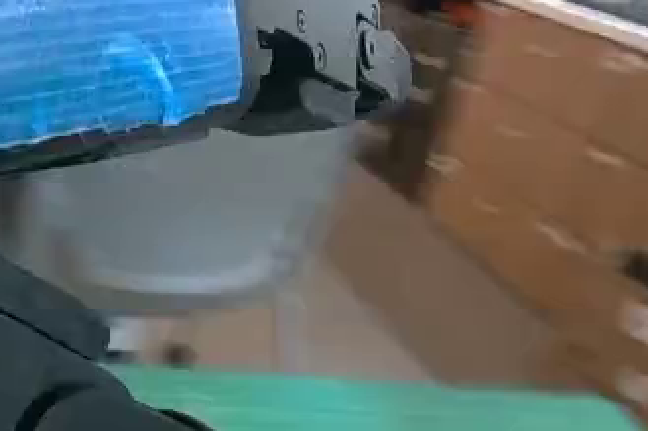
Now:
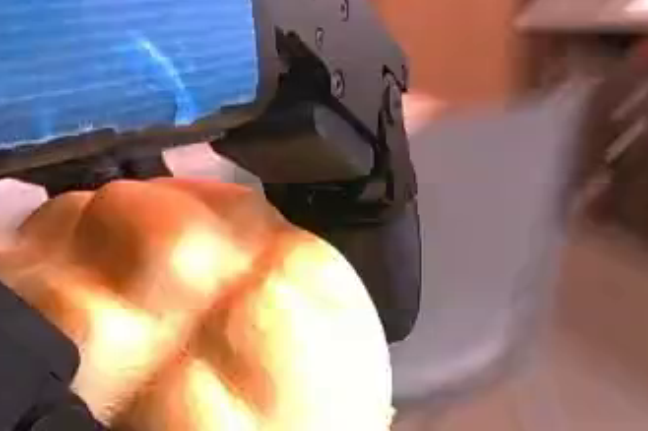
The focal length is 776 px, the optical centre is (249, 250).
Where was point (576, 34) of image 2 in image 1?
out of view
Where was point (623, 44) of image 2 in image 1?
out of view
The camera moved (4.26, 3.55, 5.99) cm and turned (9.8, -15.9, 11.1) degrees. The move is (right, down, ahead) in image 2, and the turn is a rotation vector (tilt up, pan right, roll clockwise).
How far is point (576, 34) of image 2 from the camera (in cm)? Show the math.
Match in image 1: out of view, so can't triangulate
Depth by eye: about 263.8 cm
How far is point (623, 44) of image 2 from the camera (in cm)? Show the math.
Match in image 1: out of view, so can't triangulate
Depth by eye: about 244.6 cm
